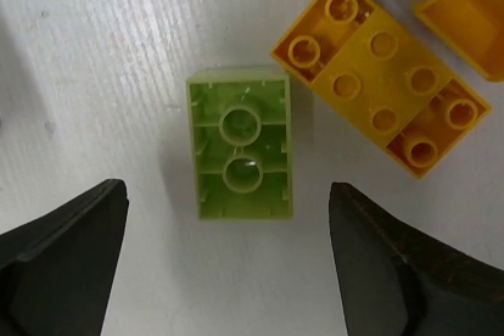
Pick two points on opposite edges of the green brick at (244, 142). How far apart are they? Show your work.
Actual span ~ 3.1 cm
Edges: (192, 144), (290, 142)
Span in pixels = sqrt((290 - 192)**2 + (144 - 142)**2) = 98 px
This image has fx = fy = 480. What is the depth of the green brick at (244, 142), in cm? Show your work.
Distance = focal length * actual span / span in pixels = 480 * 3.1 / 98 = 15.2 cm
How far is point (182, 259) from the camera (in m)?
0.190
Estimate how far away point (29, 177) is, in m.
0.185
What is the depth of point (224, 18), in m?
0.162
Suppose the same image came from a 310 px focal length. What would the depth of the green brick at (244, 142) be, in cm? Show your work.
Distance = focal length * actual span / span in pixels = 310 * 3.1 / 98 = 9.8 cm
